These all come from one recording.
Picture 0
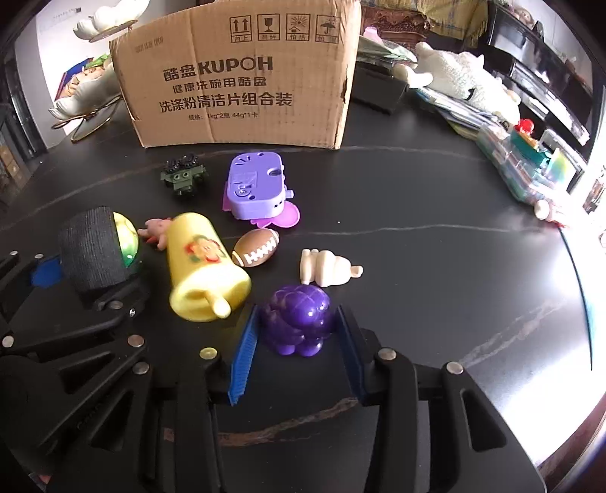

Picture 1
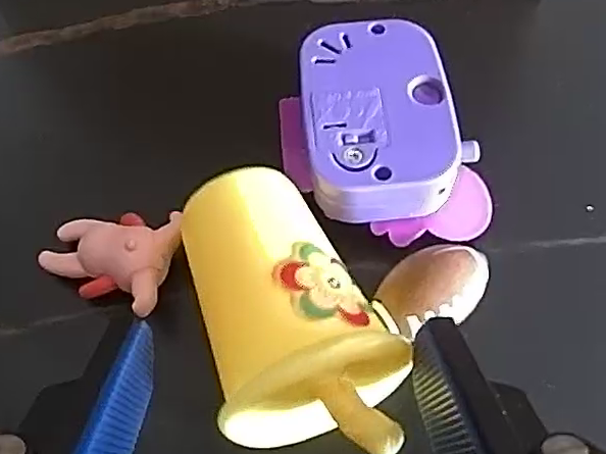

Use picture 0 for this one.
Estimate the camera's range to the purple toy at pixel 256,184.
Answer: about 5.9in
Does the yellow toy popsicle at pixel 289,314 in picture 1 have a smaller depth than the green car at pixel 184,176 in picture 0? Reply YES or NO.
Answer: YES
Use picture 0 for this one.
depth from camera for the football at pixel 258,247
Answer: about 5.3in
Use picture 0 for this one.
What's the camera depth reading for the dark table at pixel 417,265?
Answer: about 5.9in
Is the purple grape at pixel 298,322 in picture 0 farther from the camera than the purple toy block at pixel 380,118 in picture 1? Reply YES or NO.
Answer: NO
